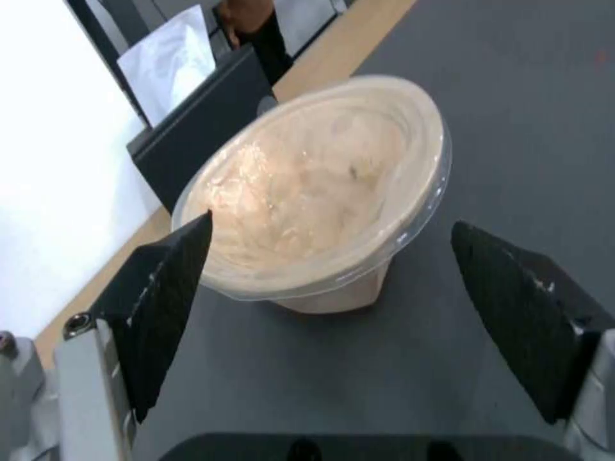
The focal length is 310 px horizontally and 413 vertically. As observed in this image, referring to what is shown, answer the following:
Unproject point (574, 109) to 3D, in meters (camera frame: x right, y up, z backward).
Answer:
(0.176, 0.059, -0.202)

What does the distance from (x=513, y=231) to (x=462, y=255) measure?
8.0 centimetres

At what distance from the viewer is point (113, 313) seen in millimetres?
77

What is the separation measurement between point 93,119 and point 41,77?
0.072 meters

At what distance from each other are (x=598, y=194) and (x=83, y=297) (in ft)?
2.017

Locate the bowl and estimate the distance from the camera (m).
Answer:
[321,192], 0.246 m

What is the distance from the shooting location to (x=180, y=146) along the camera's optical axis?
413 mm

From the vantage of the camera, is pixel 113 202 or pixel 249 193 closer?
pixel 249 193

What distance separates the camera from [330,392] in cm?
17.6

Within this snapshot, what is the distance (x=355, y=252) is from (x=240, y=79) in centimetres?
36.7

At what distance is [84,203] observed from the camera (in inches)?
19.66

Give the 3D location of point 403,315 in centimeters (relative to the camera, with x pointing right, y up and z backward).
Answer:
(5.6, -3.7, -18.0)

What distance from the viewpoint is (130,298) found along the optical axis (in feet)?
0.266

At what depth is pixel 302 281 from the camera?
140 millimetres

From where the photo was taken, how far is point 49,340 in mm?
459

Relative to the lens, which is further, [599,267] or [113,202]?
[113,202]

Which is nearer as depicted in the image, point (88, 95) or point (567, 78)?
point (567, 78)

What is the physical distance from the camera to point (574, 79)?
21.7cm
